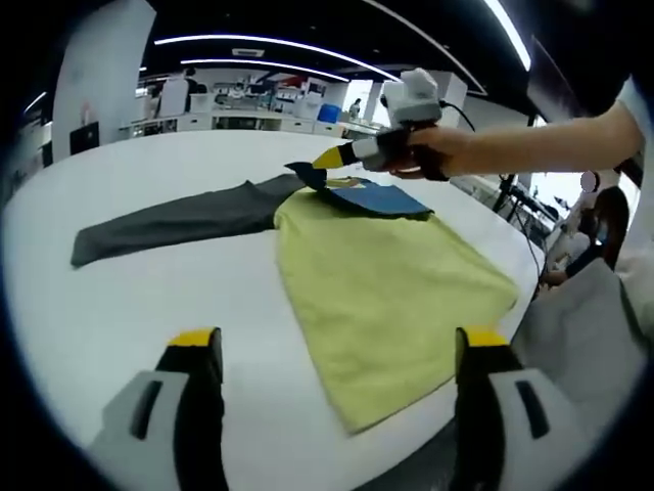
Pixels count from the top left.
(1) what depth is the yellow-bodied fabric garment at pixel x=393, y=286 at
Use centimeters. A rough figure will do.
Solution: 23 centimeters
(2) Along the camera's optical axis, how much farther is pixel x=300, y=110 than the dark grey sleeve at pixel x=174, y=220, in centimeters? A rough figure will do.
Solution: 204 centimeters
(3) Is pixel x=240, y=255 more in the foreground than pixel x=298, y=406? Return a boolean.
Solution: False
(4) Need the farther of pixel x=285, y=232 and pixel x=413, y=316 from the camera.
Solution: Pixel x=285, y=232
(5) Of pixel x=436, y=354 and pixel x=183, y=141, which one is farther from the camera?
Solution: Pixel x=183, y=141
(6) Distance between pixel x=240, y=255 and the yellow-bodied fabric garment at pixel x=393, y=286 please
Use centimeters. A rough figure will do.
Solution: 17 centimeters
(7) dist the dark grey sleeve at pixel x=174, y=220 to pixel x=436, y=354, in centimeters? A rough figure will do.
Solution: 34 centimeters
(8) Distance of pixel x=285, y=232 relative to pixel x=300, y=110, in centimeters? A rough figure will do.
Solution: 257 centimeters
